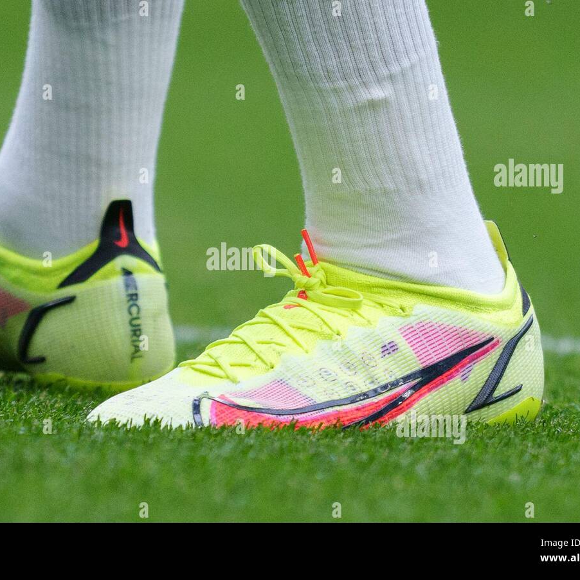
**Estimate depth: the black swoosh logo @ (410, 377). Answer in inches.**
About 38.8 in

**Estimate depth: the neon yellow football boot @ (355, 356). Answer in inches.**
About 38.8 in

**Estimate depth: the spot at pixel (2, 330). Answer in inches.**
About 46.2 in

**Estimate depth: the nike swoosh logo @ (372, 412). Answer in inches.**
About 38.3 in

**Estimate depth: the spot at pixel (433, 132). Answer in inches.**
About 38.7 in

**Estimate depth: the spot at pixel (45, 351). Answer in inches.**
About 45.3 in

